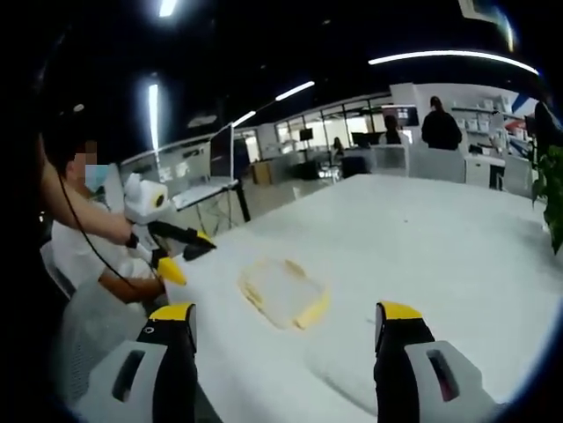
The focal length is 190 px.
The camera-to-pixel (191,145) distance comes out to 479.1 cm.
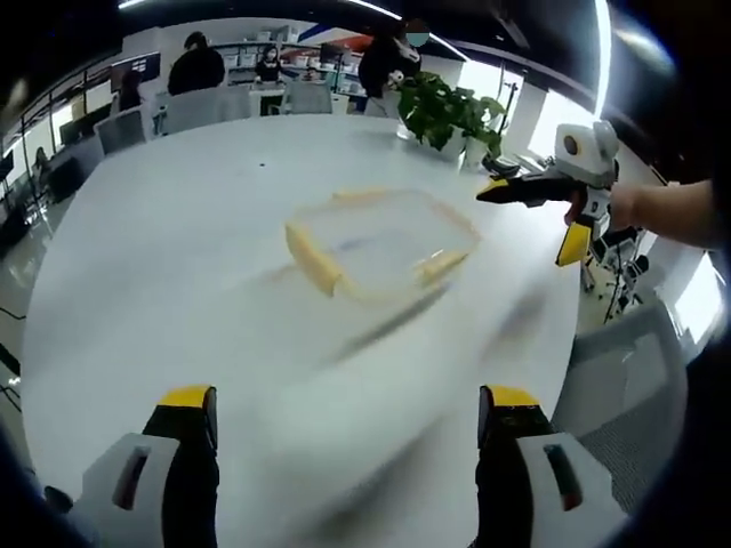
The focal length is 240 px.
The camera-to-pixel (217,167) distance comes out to 39.1 cm.
